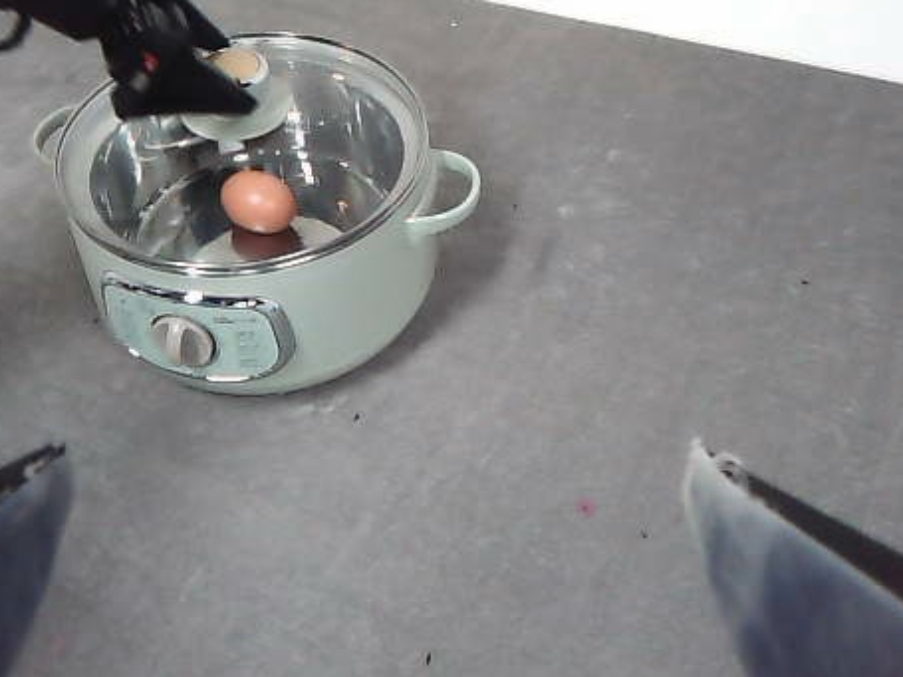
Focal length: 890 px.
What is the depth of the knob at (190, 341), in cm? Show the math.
Real size ≈ 3.3 cm
Opposite edges: (157, 341), (213, 341)
Size in pixels = 213 − 157 = 56 px
Depth = focal length × real size ÷ size in pixels = 890 × 3.3 ÷ 56 = 52.4 cm
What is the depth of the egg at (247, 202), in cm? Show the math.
Real size ≈ 5.1 cm
Opposite edges: (221, 202), (294, 202)
Size in pixels = 294 − 221 = 73 px
Depth = focal length × real size ÷ size in pixels = 890 × 5.1 ÷ 73 = 62.2 cm
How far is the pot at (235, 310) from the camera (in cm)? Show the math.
Real size ≈ 22.7 cm
Opposite edges: (89, 281), (430, 149)
Size in pixels = √((430 − 89)² + (281 − 149)²) = 366 px
Depth = focal length × real size ÷ size in pixels = 890 × 22.7 ÷ 366 = 55.2 cm
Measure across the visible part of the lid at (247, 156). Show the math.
Real size ≈ 23.2 cm
Opposite edges: (75, 219), (415, 96)
Size in pixels = √((415 − 75)² + (219 − 96)²) = 362 px
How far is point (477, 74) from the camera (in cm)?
84.1
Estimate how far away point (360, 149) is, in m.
0.635
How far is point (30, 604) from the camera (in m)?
0.115
